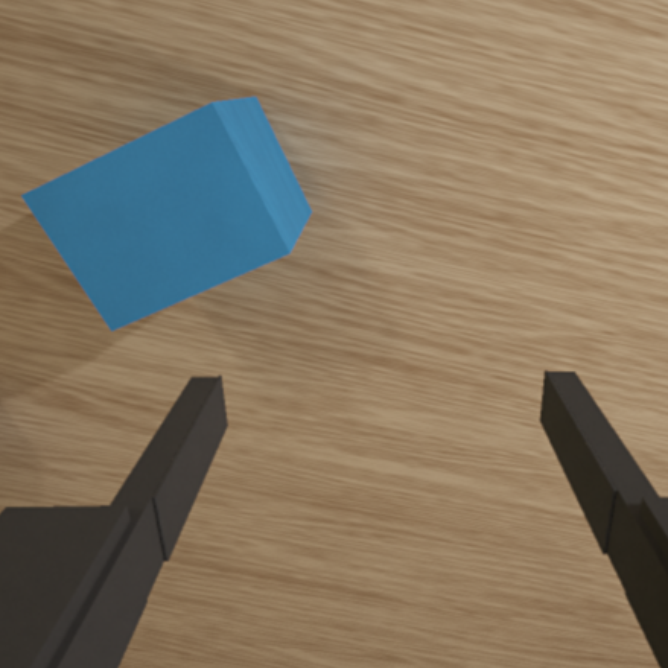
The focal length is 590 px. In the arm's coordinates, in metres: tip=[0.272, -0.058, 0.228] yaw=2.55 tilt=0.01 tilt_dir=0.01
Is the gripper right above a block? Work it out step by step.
Block: pixel (175, 210)
Spot straight below the gripper: (382, 214)
Offset right in the image: about -0.069 m
Offset up in the image: about 0.016 m
Image right, in the arm's axes = (cos(yaw), sin(yaw)) = (cos(2.55), sin(2.55)) = (-0.830, 0.558)
Image up, in the arm's axes = (-sin(yaw), cos(yaw)) = (-0.558, -0.830)
Move = offset right * image right + offset up * image up = -0.069 * (-0.830, 0.558) + 0.016 * (-0.558, -0.830) = (0.048, -0.052) m
Goal = tip + move = (0.272, -0.058) + (0.048, -0.052) = (0.320, -0.110) m
Length of the move = sqrt(0.048^2 + (-0.052)^2) = 0.071 m
Lined up (within 0.02 m)? 0.071 >= 0.02, so no
